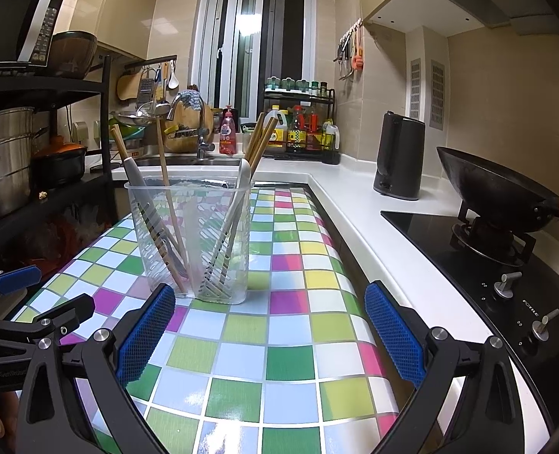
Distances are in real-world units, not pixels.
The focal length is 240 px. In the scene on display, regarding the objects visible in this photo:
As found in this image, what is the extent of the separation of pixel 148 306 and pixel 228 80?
155.4 centimetres

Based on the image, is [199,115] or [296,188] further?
[199,115]

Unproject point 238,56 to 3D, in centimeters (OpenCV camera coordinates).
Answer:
(-25.4, -109.3, 120.6)

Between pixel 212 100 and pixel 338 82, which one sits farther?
pixel 212 100

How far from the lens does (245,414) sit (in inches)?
6.13

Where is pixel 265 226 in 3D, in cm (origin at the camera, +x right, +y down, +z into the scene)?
(-3.0, -0.2, 51.6)

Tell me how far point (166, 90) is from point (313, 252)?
53.82 inches

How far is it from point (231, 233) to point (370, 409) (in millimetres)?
233

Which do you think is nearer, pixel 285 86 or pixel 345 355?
pixel 345 355

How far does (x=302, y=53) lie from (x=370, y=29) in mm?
618

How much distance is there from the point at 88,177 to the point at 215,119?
809 mm

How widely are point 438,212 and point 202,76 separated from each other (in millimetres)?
1504

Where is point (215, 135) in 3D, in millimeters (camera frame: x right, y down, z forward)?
(-372, -533, 1272)

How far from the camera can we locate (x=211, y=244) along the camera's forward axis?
0.261 metres

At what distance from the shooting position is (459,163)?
0.988 feet

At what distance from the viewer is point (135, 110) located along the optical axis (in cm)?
117.0

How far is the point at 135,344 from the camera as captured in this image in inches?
2.65

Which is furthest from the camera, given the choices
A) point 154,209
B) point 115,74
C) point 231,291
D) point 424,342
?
point 115,74

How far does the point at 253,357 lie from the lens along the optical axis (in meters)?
0.217

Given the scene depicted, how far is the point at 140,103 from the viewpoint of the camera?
45.21 inches

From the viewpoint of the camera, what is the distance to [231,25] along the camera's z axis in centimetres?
110.6

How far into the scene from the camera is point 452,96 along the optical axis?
667 mm

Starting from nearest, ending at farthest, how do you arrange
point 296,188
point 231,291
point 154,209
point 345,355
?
point 345,355 < point 154,209 < point 231,291 < point 296,188
